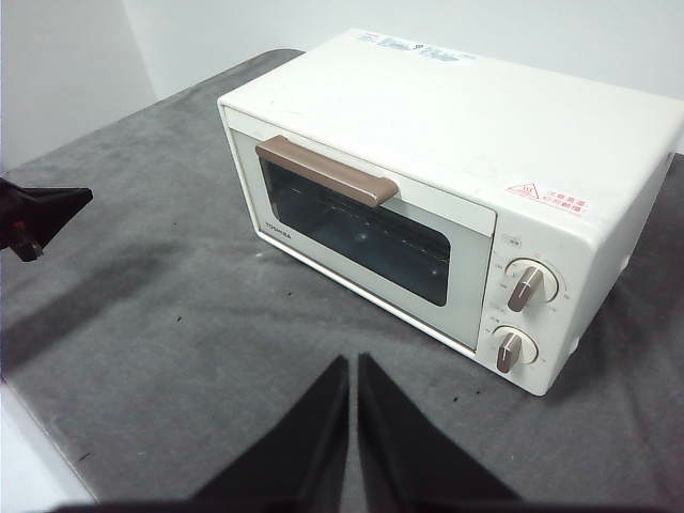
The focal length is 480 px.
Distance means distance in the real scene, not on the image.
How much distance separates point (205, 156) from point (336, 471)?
735 mm

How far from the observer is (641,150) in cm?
34.4

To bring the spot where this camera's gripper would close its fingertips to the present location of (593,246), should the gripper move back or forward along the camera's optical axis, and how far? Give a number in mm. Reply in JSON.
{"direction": "forward", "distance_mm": 164}

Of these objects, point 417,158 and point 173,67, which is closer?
point 417,158

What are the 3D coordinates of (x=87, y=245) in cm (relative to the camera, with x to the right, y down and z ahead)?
(-34.2, -1.3, 63.0)

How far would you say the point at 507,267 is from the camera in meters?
0.338

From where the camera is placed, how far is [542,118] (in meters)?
0.386

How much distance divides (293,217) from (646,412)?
0.386 meters

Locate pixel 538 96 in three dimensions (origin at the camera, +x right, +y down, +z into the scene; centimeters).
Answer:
(15.9, -13.5, 41.1)

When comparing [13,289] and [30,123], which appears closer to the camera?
[13,289]

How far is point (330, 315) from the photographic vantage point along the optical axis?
0.515 m

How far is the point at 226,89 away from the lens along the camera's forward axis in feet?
3.099

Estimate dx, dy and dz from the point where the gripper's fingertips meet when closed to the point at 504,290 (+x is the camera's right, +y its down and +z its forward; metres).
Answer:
(0.112, -0.004, 0.230)

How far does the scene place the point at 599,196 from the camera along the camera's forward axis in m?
0.312

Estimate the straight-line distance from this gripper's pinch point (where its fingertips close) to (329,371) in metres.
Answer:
0.010

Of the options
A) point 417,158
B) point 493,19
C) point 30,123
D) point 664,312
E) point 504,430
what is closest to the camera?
point 417,158

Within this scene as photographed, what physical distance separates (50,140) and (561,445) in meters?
1.616

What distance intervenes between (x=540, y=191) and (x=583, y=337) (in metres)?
0.220

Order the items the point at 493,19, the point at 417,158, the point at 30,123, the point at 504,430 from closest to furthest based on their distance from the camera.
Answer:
the point at 417,158, the point at 504,430, the point at 493,19, the point at 30,123

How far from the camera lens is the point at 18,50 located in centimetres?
131.1

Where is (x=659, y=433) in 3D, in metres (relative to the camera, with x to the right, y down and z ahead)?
(0.255, 0.147, 0.398)

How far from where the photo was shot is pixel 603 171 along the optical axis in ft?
1.081

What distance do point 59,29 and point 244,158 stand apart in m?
1.237

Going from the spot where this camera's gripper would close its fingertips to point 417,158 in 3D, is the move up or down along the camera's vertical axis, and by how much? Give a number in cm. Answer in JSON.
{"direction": "up", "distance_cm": 10.1}

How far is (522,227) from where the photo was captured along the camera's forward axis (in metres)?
0.310

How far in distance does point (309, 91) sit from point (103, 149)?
1.692ft

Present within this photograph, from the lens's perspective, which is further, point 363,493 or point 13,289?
point 13,289
